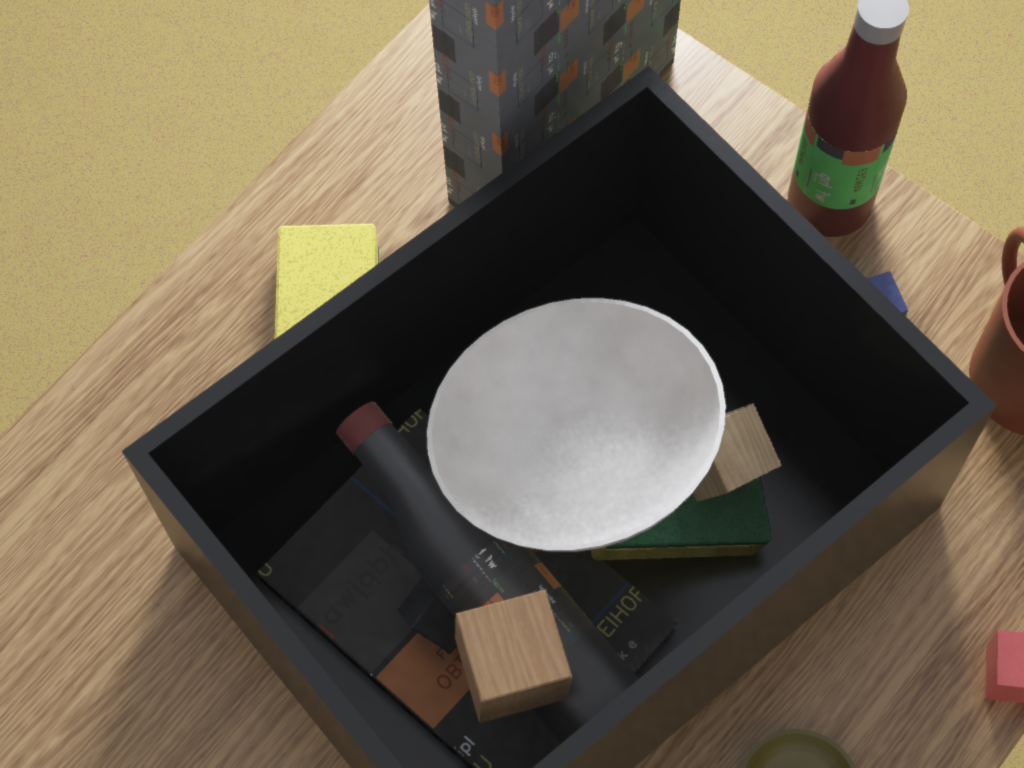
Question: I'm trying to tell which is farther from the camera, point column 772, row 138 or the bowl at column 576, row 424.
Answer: My answer is point column 772, row 138.

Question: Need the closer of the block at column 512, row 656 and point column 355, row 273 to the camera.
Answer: The nearer one is the block at column 512, row 656.

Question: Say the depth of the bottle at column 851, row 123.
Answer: It's roughly 118.9 cm from the lens.

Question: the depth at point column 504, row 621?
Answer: That's 103.8 cm.

